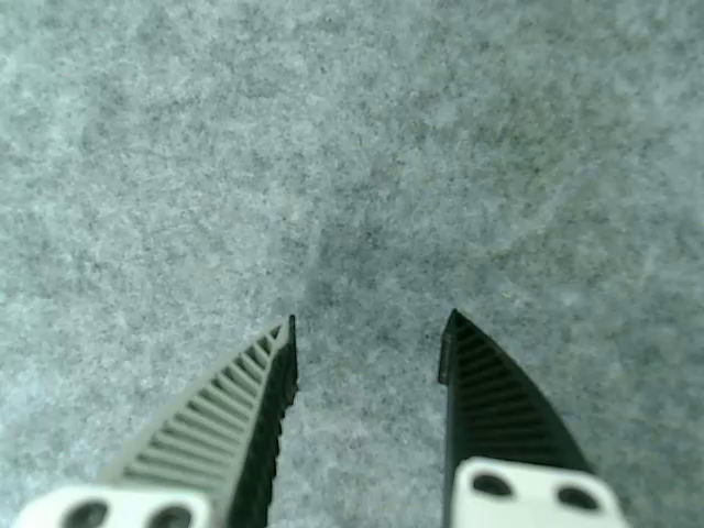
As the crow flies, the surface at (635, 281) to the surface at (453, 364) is 2.1 inches.
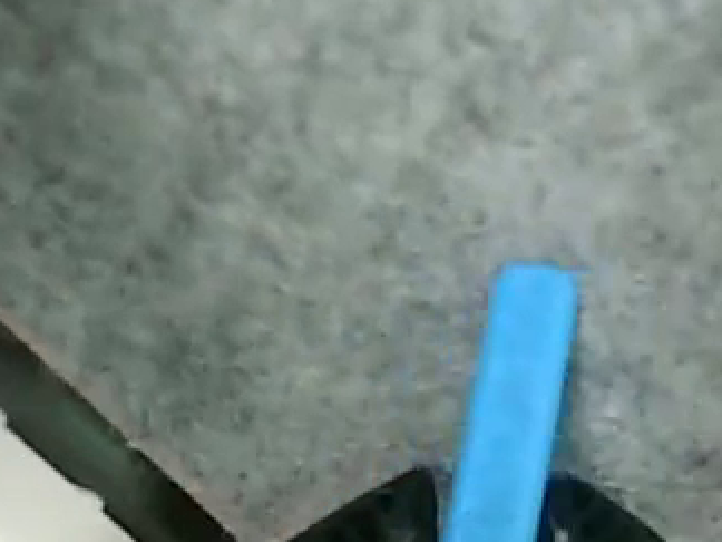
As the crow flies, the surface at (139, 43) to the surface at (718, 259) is 2.7 inches.
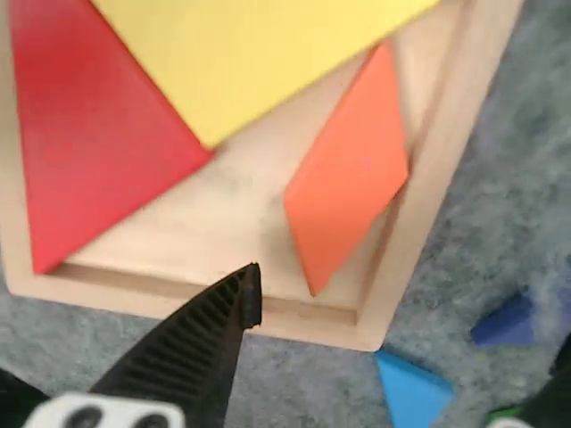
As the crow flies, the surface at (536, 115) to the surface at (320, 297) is 3.3 inches.
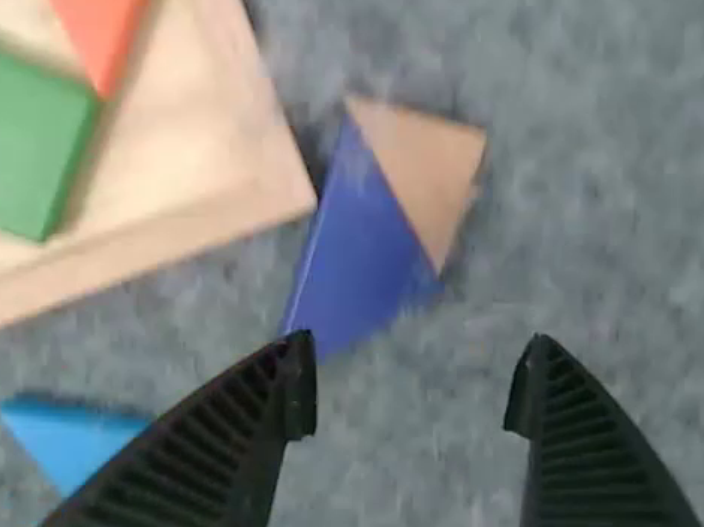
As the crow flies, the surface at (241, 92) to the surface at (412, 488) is 4.5 inches.
